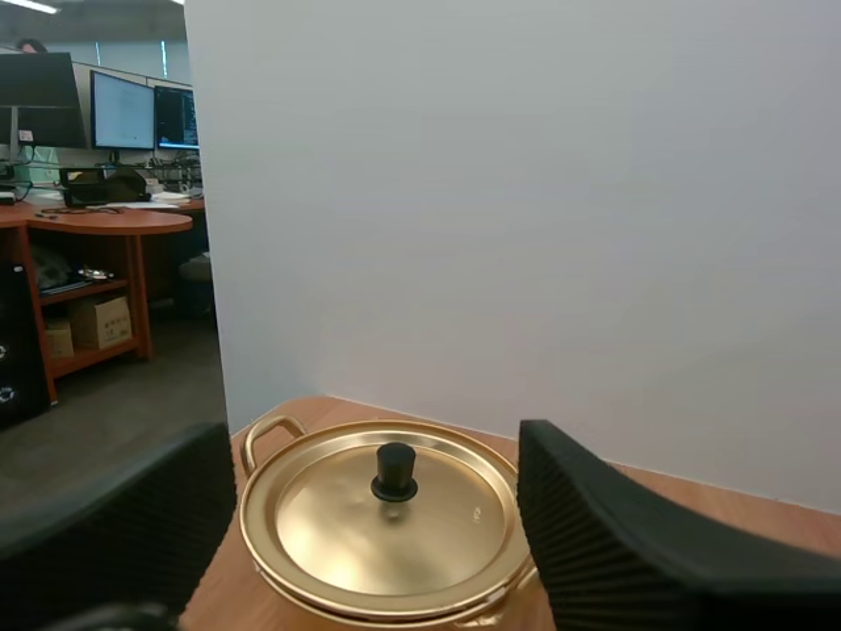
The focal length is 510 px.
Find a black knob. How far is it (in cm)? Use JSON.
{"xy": [392, 485], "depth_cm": 28.5}
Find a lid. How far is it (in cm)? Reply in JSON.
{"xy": [389, 535], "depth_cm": 26.0}
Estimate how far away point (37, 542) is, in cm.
6.4
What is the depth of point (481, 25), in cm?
41.6
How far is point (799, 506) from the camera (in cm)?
43.3
